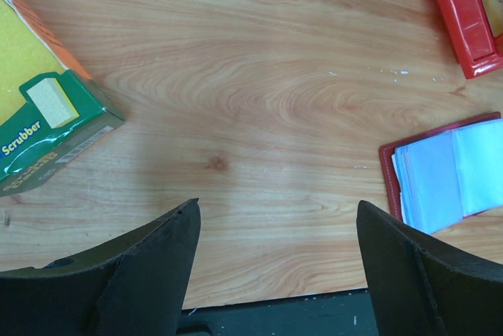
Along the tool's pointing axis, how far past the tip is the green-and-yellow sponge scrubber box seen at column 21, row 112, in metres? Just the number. 0.025
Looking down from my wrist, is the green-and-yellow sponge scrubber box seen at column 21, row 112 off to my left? yes
